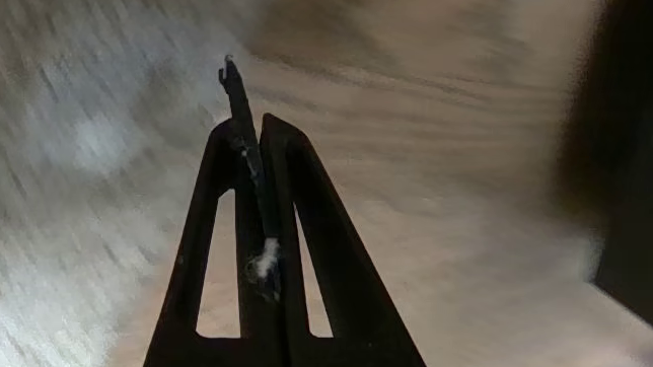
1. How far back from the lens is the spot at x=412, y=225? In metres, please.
0.294 metres from the camera.
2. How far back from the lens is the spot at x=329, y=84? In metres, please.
0.223 metres from the camera.
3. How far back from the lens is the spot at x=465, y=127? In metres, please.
0.284 metres from the camera.
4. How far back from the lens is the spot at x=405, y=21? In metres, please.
0.233 metres from the camera.
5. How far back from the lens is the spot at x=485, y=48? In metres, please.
0.266 metres from the camera.
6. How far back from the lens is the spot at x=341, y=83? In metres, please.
0.226 metres from the camera.
